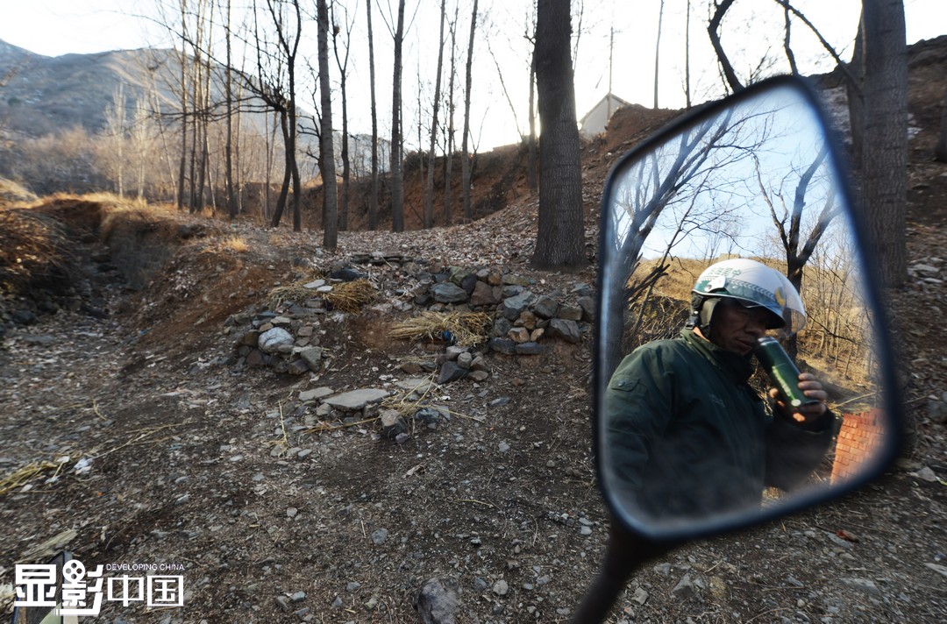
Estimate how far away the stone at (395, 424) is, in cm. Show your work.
Opposite edges: (393, 409), (393, 438)
Real span ≈ 25.8 cm
Span in pixels = 438 - 409 = 29 px
Focal length ≈ 440 px
Distance = focal length · real span / span in pixels = 440 · 25.8 / 29 = 391.4 cm
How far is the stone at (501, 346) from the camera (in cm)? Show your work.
Opposite edges: (488, 342), (515, 347)
Real span ≈ 32.2 cm
Span in pixels = √((515 - 488)² + (347 - 342)²) = 27 px
Distance = focal length · real span / span in pixels = 440 · 32.2 / 27 = 524.7 cm
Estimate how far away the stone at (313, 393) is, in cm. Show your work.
Opposite edges: (298, 398), (332, 390)
Real span ≈ 38.1 cm
Span in pixels = √((332 - 298)² + (398 - 390)²) = 35 px
Distance = focal length · real span / span in pixels = 440 · 38.1 / 35 = 479.0 cm
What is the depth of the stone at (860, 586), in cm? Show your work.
Opposite edges: (841, 578), (879, 590)
Real span ≈ 19.9 cm
Span in pixels = √((879 - 841)² + (590 - 578)²) = 40 px
Distance = focal length · real span / span in pixels = 440 · 19.9 / 40 = 218.9 cm
